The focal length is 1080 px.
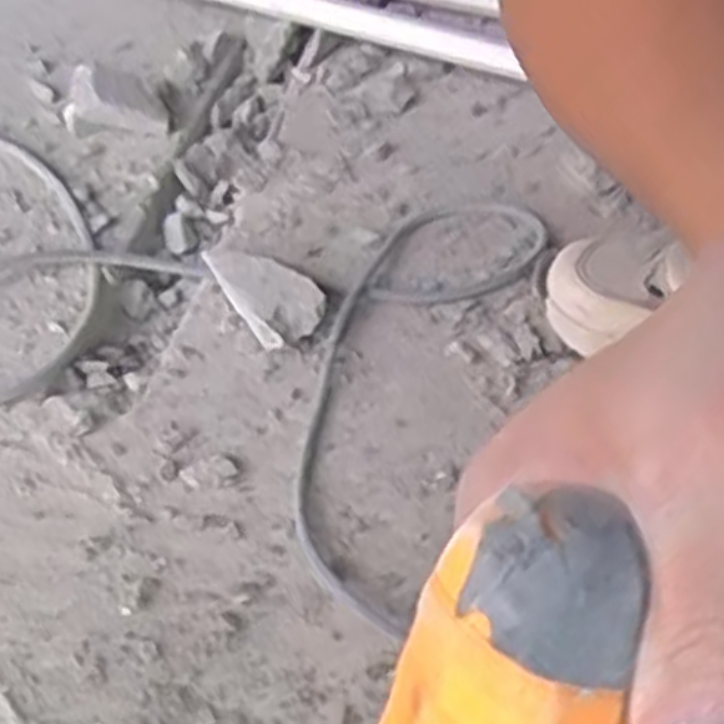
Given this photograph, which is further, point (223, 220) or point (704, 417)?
point (223, 220)

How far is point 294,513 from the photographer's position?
0.58 meters

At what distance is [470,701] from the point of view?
0.18m

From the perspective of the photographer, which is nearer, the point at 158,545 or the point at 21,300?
the point at 158,545

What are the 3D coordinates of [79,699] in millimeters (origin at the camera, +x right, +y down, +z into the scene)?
(-133, 159, 500)

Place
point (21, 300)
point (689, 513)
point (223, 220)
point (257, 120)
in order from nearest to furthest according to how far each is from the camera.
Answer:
point (689, 513) → point (21, 300) → point (223, 220) → point (257, 120)

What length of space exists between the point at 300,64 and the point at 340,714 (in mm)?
551

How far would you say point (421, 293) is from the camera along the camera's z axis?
69.9 centimetres

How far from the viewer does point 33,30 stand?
0.88 m

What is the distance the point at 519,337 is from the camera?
673mm

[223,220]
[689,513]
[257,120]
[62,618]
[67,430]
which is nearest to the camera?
[689,513]

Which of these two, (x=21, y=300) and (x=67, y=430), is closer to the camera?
(x=67, y=430)

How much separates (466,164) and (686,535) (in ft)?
2.13

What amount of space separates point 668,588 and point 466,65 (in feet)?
2.55

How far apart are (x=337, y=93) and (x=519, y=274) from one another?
0.768 feet

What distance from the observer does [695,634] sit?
170 millimetres

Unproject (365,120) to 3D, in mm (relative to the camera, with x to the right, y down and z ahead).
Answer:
(3, -182, 829)

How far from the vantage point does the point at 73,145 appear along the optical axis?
2.559 feet

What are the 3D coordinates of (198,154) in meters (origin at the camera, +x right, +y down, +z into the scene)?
(-0.120, -0.152, 0.797)

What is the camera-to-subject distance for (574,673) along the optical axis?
0.567ft

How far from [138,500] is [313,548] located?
0.325 ft

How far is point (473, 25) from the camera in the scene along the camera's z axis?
94.2cm

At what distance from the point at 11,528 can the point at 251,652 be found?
0.15 m
